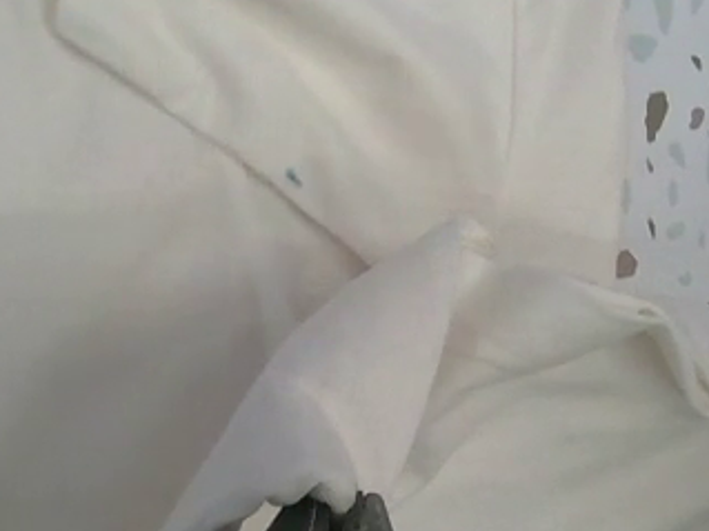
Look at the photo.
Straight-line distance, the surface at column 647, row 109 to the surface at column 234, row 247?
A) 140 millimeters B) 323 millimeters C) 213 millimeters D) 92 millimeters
C
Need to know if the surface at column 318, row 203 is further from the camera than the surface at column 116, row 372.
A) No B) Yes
B
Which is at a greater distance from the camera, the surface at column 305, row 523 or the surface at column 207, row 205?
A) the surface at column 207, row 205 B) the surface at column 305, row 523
A
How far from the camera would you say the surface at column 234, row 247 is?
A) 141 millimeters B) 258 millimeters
B
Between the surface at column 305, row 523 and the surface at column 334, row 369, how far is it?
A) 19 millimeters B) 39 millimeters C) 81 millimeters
B
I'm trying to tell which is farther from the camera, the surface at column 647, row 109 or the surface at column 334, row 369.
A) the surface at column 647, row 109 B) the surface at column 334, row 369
A
